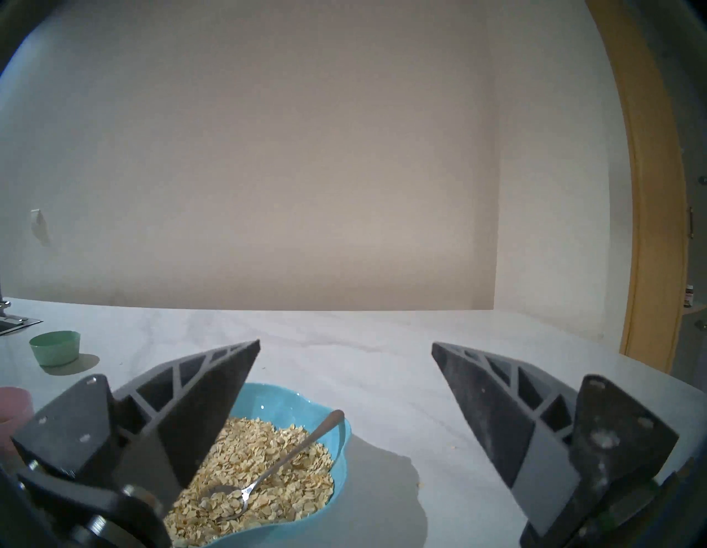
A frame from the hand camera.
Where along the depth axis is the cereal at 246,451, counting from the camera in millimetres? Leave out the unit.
253
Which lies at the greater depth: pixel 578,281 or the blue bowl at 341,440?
pixel 578,281
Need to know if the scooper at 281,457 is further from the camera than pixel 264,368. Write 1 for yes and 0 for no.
0
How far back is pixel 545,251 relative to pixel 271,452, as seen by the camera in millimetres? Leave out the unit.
600
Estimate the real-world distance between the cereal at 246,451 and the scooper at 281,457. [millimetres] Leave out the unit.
37
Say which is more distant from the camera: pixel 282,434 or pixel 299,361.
pixel 299,361
